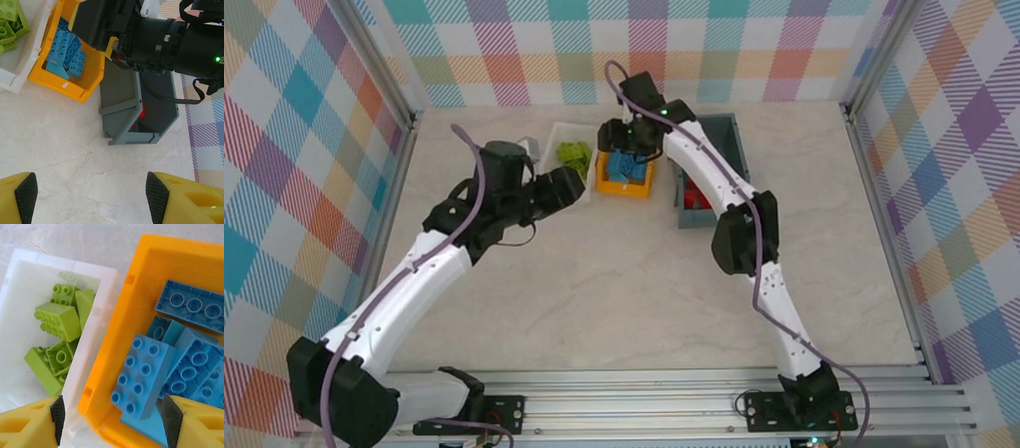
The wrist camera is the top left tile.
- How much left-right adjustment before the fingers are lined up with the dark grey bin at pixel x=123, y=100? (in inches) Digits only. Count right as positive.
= +2.7
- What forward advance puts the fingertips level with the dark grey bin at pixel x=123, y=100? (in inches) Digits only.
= 11.1
